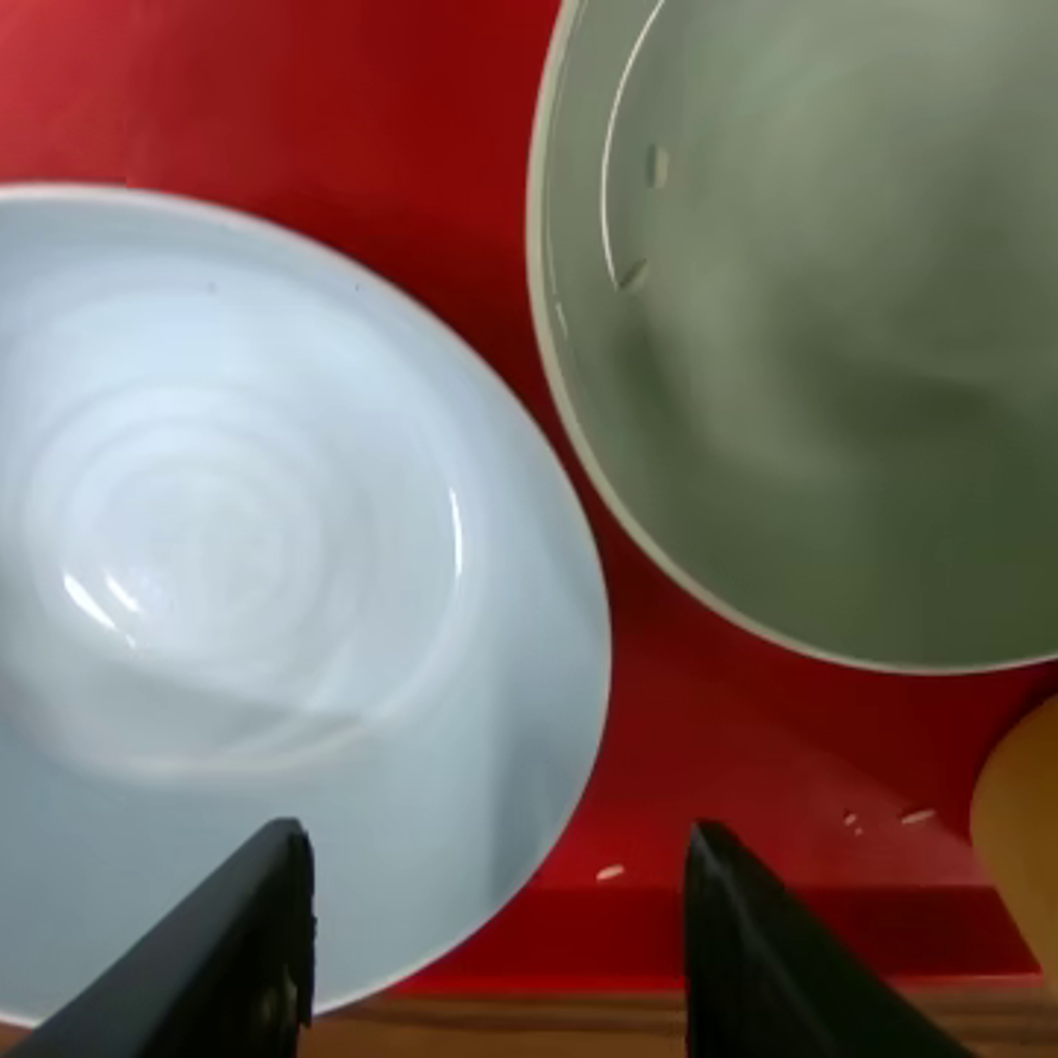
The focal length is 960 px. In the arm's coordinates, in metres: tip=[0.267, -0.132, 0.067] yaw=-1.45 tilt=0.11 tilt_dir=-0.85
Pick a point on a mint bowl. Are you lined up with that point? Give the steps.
Mint bowl: pixel (974, 295)
Where the gripper would land: (460, 583)
Offset right in the picture: about 0.085 m
Offset up in the picture: about 0.044 m
Picture right, in the arm's axes = (cos(yaw), sin(yaw)) = (cos(-1.45), sin(-1.45)) = (0.121, -0.993)
Picture up, in the arm's axes = (-sin(yaw), cos(yaw)) = (0.993, 0.121)
Move = offset right * picture right + offset up * picture up = 0.085 * (0.121, -0.993) + 0.044 * (0.993, 0.121) = (0.054, -0.079) m
Goal = tip + move = (0.267, -0.132) + (0.054, -0.079) = (0.321, -0.211) m
Length of the move = sqrt(0.054^2 + (-0.079)^2) = 0.096 m
Lined up (within 0.02 m)? 0.096 >= 0.02, so no
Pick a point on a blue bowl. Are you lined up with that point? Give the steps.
Blue bowl: pixel (92, 559)
Where the gripper would land: (460, 583)
Offset right in the picture: about -0.060 m
Offset up in the picture: about 0.002 m
Picture right, in the arm's axes = (cos(yaw), sin(yaw)) = (cos(-1.45), sin(-1.45)) = (0.121, -0.993)
Picture up, in the arm's axes = (-sin(yaw), cos(yaw)) = (0.993, 0.121)
Move = offset right * picture right + offset up * picture up = -0.060 * (0.121, -0.993) + 0.002 * (0.993, 0.121) = (-0.005, 0.060) m
Goal = tip + move = (0.267, -0.132) + (-0.005, 0.060) = (0.262, -0.072) m
Length of the move = sqrt((-0.005)^2 + 0.060^2) = 0.060 m
Lined up (within 0.02 m)? 0.060 >= 0.02, so no
